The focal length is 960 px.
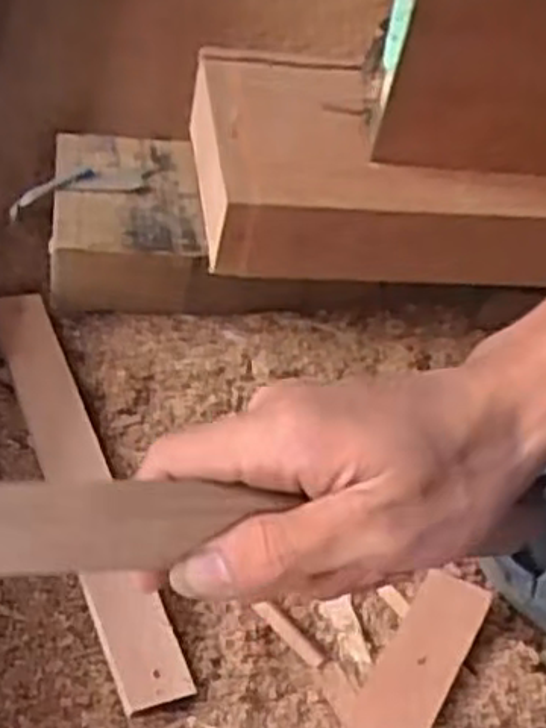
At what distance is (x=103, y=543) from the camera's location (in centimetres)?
28.7

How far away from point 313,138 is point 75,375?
0.212 metres

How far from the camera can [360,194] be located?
0.590 m

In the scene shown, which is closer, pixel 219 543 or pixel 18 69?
pixel 219 543

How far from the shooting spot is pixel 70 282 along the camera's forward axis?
627 mm

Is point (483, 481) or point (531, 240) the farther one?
point (531, 240)

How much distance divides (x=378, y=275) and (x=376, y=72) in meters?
0.121

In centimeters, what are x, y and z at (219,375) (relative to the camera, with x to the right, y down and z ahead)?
(-3.6, 0.8, 62.9)

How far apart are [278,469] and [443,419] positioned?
56 millimetres

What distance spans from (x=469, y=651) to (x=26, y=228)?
1.343ft

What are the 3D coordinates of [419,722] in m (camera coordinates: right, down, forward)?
(0.073, 0.180, 0.477)

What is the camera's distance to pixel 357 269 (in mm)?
625

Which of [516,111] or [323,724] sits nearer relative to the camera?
[323,724]

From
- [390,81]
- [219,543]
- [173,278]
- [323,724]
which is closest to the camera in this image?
[219,543]

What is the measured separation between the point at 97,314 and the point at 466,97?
264 mm

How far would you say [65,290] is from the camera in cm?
63.2

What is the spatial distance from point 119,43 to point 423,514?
2.411 feet

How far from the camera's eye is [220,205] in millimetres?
588

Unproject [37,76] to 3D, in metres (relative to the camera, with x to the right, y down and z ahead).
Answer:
(-0.207, -0.249, 0.850)

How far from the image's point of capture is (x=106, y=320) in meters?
0.648

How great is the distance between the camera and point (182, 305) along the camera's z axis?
65.6 cm

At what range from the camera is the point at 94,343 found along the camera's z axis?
637mm

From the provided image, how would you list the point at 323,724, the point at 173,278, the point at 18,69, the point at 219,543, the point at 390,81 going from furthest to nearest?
1. the point at 18,69
2. the point at 173,278
3. the point at 390,81
4. the point at 323,724
5. the point at 219,543
